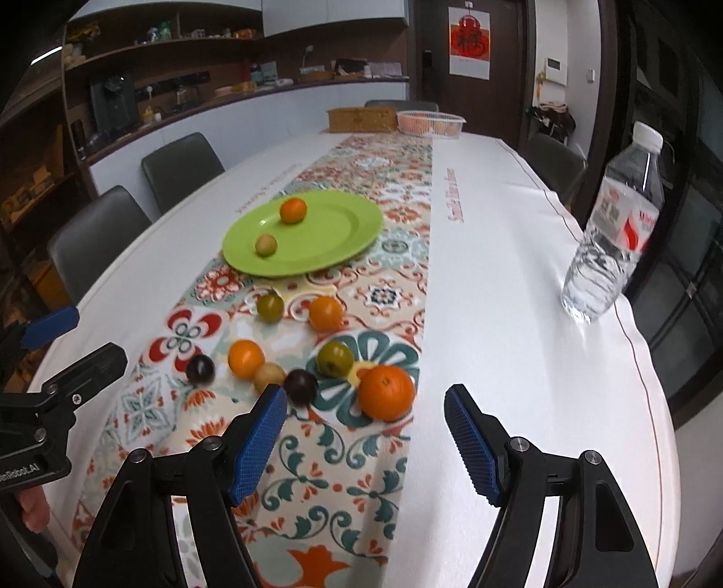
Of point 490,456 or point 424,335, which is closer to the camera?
point 490,456

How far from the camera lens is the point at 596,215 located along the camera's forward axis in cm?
18.5

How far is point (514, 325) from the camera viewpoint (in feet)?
0.810

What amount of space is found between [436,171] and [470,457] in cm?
60.7

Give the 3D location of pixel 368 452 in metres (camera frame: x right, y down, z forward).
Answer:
(0.002, 0.097, 0.176)

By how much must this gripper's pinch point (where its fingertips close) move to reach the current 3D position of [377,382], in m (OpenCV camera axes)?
(0.006, 0.010, 0.051)

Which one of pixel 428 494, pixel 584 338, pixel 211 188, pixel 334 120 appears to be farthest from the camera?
pixel 334 120

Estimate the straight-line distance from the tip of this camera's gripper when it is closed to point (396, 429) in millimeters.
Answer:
78

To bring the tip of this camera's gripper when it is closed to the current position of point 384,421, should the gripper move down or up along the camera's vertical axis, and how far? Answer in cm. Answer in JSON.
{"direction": "down", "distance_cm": 4.3}

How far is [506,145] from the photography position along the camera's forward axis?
0.828 meters

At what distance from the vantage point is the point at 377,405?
0.176 metres

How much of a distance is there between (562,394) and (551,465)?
0.173 meters

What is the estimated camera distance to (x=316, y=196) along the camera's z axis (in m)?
0.420

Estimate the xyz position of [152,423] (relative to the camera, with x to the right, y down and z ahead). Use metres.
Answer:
(-0.194, 0.101, 0.183)

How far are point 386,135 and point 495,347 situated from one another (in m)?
0.895

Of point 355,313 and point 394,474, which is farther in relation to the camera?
point 355,313

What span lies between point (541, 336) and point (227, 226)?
0.477 metres

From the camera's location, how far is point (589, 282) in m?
0.215

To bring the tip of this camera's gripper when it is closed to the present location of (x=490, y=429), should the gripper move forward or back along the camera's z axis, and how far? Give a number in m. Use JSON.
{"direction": "back", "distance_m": 0.048}

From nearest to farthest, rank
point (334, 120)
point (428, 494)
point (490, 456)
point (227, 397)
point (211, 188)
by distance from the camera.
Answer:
point (490, 456) < point (428, 494) < point (227, 397) < point (211, 188) < point (334, 120)

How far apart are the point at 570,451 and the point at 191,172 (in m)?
1.367

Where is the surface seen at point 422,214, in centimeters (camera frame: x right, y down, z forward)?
(8.6, -14.7, 40.1)

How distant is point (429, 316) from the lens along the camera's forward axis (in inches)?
10.22

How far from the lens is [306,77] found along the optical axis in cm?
151.8

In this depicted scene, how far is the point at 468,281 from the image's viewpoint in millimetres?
292

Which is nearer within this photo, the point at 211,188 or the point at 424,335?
the point at 424,335

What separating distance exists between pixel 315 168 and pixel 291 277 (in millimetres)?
414
